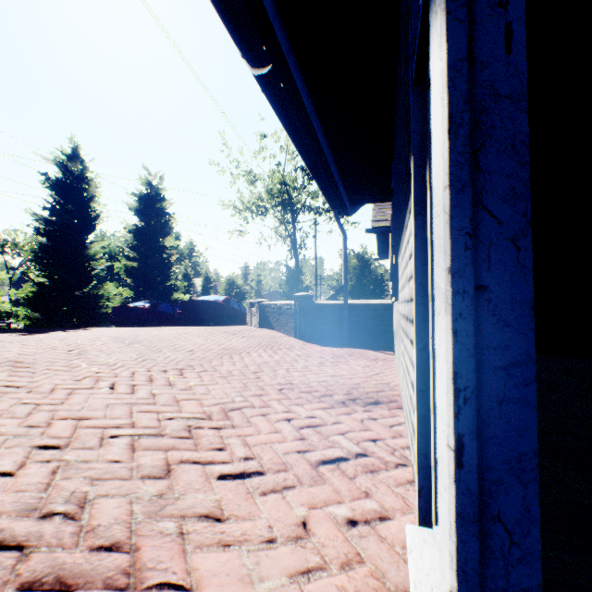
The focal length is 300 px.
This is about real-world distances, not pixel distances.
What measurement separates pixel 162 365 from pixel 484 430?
4589mm

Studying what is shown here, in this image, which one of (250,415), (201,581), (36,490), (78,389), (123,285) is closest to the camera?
(201,581)

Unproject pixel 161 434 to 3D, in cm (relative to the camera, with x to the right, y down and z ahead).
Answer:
(-100, 103, 220)

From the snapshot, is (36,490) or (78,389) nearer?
(36,490)

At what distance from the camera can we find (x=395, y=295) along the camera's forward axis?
3.37 meters

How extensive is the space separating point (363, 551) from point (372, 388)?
2.41m

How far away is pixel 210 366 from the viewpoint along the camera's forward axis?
14.5 ft

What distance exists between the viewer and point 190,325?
40.5 feet

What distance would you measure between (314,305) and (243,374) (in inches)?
144

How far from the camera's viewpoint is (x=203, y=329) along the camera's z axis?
28.9 ft

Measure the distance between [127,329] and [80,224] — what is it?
10.2 meters

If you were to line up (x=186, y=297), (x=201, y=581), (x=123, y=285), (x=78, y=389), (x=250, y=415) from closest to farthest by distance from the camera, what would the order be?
(x=201, y=581)
(x=250, y=415)
(x=78, y=389)
(x=186, y=297)
(x=123, y=285)

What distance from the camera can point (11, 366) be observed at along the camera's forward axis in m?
4.01

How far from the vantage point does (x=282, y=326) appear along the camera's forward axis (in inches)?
321

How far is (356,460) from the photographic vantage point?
1.91 metres

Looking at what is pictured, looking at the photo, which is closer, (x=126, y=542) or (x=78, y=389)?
(x=126, y=542)

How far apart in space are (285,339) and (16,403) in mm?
5118

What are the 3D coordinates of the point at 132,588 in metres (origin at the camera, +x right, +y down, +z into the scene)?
(-0.57, 1.02, 1.03)

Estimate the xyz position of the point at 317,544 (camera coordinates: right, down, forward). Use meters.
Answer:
(0.09, 1.04, 1.24)

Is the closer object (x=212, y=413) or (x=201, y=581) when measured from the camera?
(x=201, y=581)

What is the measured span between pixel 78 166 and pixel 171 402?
63.8 ft

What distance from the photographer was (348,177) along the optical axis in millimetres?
5938

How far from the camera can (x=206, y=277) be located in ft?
196
